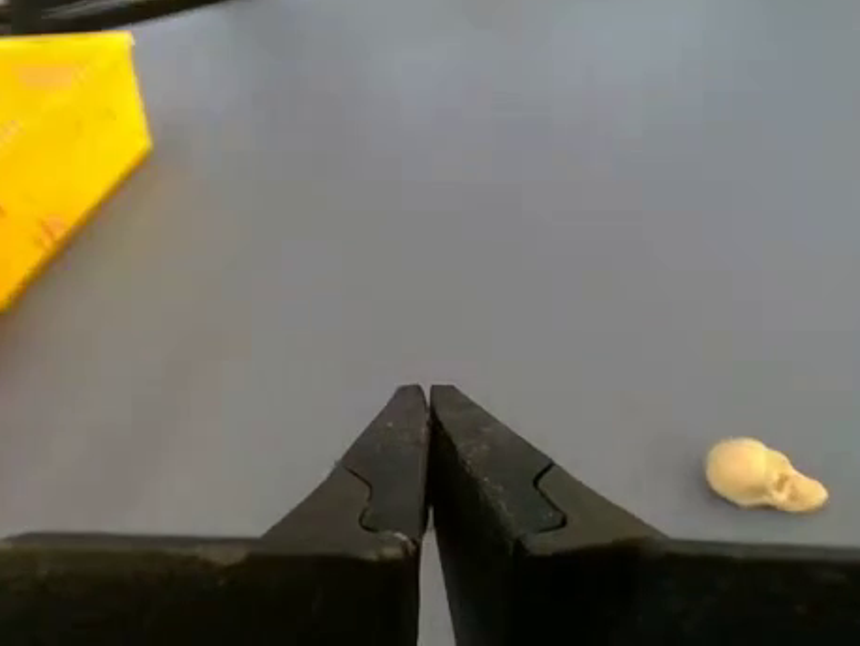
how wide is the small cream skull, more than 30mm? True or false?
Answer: False
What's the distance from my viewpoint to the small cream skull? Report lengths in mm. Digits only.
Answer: 143
